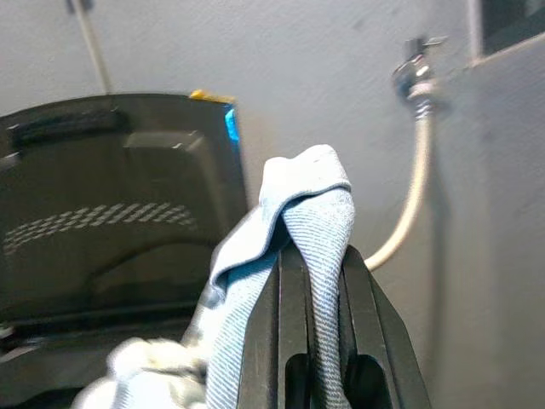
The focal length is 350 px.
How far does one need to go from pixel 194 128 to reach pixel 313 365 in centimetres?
37.9

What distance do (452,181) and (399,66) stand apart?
0.197m

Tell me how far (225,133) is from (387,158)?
27.3 cm

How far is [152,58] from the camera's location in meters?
0.558

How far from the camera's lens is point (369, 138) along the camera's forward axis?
546 millimetres

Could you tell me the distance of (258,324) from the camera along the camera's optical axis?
0.233 ft

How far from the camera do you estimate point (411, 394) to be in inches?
2.43

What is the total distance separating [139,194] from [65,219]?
0.115 metres

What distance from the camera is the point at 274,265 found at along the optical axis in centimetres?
8.8

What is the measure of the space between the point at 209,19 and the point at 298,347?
0.574 meters

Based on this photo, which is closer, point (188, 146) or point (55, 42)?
point (188, 146)

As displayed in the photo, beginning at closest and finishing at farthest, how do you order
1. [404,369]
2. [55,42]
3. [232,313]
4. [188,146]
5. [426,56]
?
[404,369]
[232,313]
[188,146]
[426,56]
[55,42]

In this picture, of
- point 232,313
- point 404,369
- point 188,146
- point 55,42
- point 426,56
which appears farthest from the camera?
point 55,42

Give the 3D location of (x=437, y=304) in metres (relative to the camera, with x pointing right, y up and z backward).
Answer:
(0.278, -0.181, -0.579)

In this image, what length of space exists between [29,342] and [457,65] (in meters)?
0.729

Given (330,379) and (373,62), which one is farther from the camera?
(373,62)

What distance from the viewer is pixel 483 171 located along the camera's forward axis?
526 millimetres

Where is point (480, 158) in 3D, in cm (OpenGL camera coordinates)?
(31.7, 6.0, -52.2)

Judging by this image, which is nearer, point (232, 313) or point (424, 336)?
point (232, 313)

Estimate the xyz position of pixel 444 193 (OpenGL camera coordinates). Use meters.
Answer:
(0.272, 0.006, -0.543)

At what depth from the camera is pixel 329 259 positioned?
0.271 feet

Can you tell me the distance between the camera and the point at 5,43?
0.574 m

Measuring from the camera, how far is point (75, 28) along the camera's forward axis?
55.7 cm
